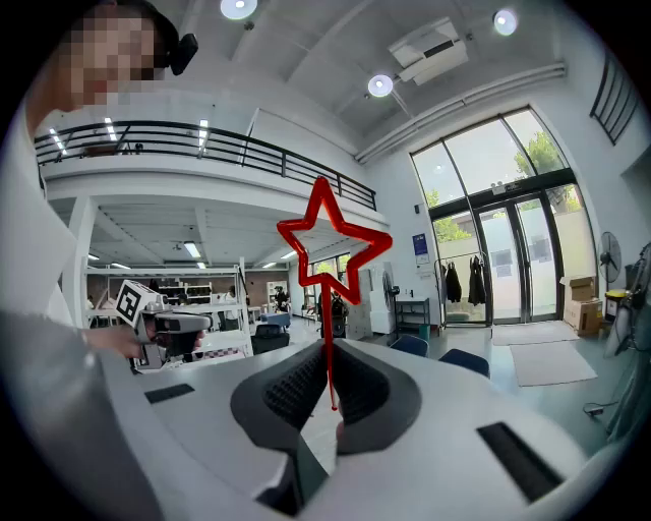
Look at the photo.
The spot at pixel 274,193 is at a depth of 2.3m.
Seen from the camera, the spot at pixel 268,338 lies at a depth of 2.1m.
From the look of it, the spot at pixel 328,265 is 7.1m from the camera.
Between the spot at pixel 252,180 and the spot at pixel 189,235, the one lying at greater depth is the spot at pixel 189,235.
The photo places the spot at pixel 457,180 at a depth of 3.2m.
